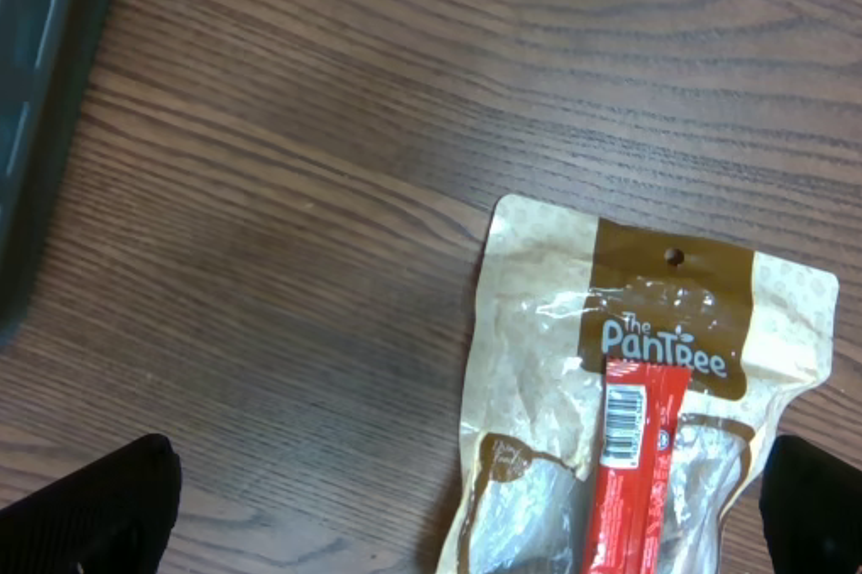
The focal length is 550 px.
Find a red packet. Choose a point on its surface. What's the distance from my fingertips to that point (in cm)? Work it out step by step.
Where the fingertips would meet: pixel (456, 466), depth ≈ 9.5 cm
Red packet: pixel (642, 386), depth ≈ 21.3 cm
Ahead = object depth - fingertip depth = 21.3 - 9.5 = 11.8 cm
Right of the fingertips ≈ 7.1 cm
Down from the fingertips ≈ 1.1 cm
Straight-line distance = sqrt(ahead^2 + right^2 + down^2) = sqrt(11.8^2 + 7.1^2 + 1.1^2) = 13.8 cm
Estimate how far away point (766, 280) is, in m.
0.233
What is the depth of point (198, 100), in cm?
22.4
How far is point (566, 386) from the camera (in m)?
0.219
